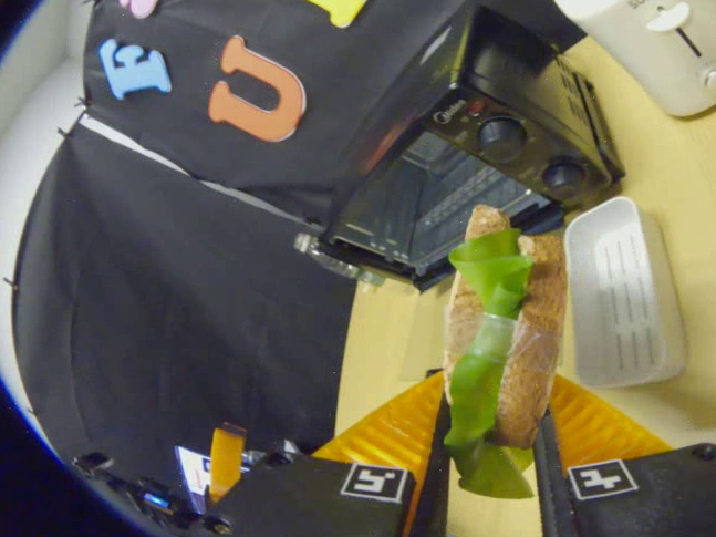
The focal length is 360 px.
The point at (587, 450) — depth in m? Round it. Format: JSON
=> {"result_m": 0.07}
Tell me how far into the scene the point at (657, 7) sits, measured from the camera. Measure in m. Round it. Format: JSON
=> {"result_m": 0.11}
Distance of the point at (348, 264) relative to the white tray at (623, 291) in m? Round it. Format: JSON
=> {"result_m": 0.39}
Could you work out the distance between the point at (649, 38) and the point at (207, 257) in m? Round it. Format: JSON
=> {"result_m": 1.27}
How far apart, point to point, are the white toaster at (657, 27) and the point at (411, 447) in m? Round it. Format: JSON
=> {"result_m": 0.31}
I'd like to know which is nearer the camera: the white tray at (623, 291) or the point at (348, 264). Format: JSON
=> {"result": "white tray at (623, 291)"}
